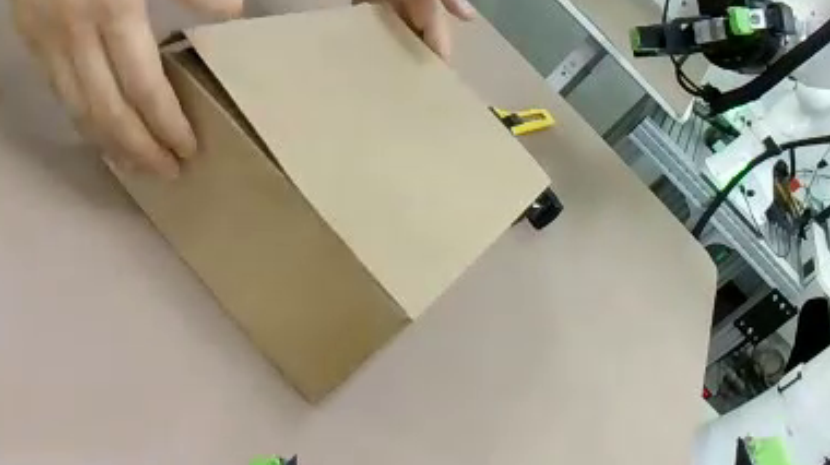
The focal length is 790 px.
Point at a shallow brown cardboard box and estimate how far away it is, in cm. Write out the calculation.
Pixel: (350, 177)
Edges: (197, 28), (436, 298)
Apparent size = √((436 − 197)² + (298 − 28)²) = 361 px
Real size ≈ 18.2 cm
Distance from the camera = focal length × real size ÷ apparent size = 790 × 18.2 ÷ 361 = 39.8 cm
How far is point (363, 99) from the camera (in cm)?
46.2
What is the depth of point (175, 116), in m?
0.36
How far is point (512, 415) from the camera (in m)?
0.51
